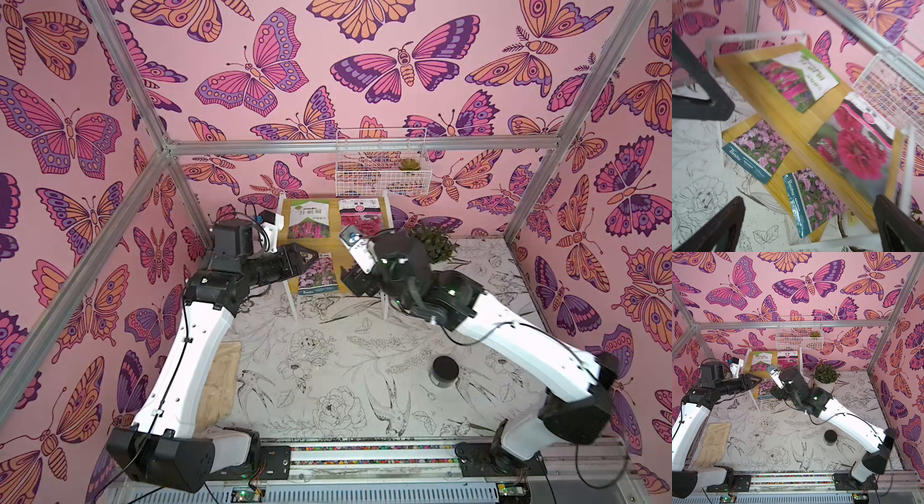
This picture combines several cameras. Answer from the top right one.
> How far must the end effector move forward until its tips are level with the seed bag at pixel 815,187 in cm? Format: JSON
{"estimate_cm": 16.4}
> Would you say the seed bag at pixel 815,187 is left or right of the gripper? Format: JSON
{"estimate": "right"}
